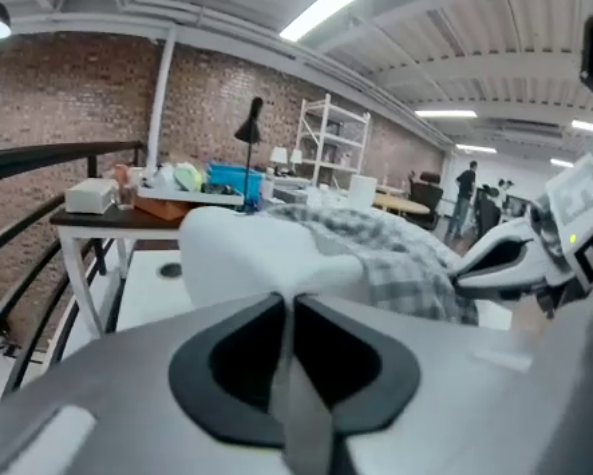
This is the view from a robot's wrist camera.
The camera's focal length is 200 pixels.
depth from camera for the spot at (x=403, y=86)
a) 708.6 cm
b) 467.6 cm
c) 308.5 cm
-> c)
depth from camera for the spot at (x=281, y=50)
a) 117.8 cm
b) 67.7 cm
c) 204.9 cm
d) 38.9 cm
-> c)
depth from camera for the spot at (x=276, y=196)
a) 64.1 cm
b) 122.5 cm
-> b)
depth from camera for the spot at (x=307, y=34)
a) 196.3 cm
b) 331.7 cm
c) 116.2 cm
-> a)
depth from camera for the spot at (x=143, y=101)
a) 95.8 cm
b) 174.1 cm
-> b)
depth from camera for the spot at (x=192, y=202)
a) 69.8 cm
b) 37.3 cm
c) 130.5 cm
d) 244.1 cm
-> a)
